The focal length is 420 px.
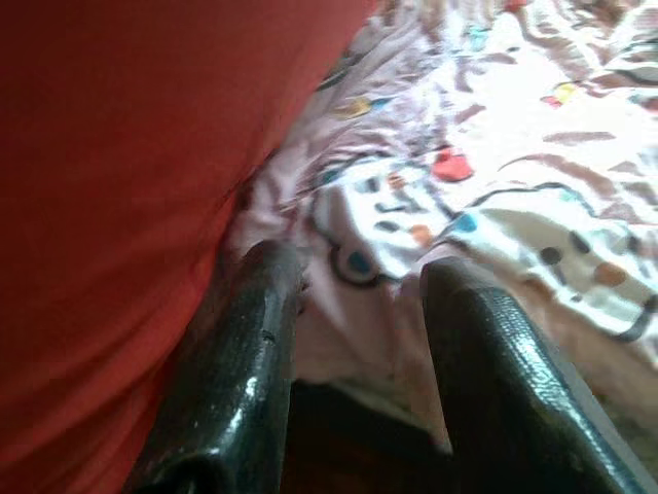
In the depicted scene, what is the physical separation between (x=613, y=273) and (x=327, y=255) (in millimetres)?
266

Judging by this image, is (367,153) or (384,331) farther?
(367,153)

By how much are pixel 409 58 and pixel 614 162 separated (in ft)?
1.192

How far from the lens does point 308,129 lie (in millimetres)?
578

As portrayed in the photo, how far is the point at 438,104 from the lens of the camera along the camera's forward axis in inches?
22.81

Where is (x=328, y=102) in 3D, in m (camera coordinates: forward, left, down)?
(0.626, 0.002, -0.218)

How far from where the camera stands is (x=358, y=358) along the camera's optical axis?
16.53 inches

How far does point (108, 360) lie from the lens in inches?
9.82

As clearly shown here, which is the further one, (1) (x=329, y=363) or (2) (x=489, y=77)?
(2) (x=489, y=77)

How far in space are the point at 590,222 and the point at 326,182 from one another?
0.273 meters

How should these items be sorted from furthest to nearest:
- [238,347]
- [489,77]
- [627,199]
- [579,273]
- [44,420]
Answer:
[489,77] → [627,199] → [579,273] → [44,420] → [238,347]

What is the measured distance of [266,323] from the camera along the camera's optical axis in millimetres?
66

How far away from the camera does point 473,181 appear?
506 mm

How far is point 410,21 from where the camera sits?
2.507 ft

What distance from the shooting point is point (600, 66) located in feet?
2.203

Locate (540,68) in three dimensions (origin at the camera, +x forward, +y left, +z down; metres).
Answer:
(0.700, -0.359, -0.304)

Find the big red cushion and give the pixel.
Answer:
(114, 184)

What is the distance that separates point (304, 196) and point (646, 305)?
351 millimetres
